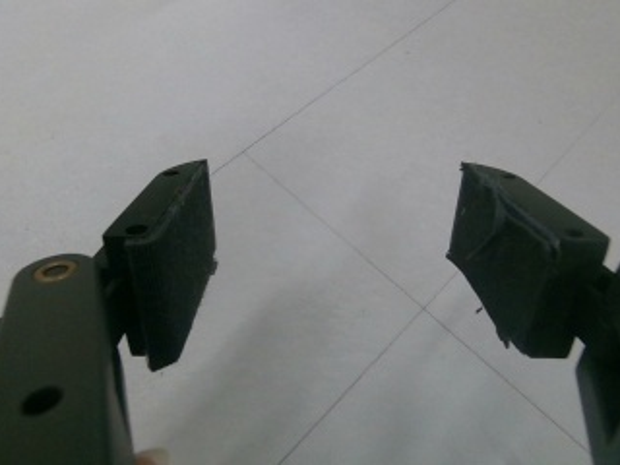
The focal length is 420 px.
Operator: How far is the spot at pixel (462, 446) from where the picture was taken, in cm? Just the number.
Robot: 11.9
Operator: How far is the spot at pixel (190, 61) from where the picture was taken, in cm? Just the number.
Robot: 19.9
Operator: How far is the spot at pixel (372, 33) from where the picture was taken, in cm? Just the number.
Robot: 20.6
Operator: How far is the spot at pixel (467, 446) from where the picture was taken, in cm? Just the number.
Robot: 11.9
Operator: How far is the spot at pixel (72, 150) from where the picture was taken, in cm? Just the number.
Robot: 17.2
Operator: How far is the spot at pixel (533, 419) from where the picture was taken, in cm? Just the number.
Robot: 12.2
